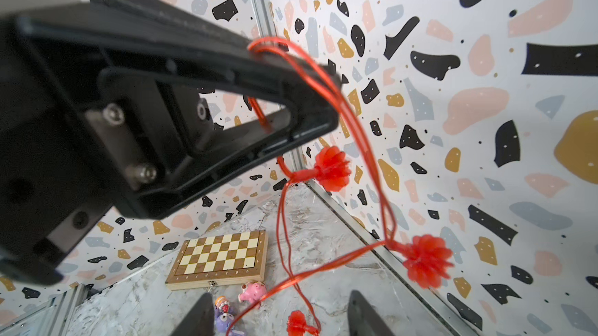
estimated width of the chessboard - 12.5 cm
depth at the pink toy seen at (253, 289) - 48.4 cm
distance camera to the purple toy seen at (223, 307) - 46.8 cm
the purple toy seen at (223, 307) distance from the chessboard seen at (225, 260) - 11.1 cm
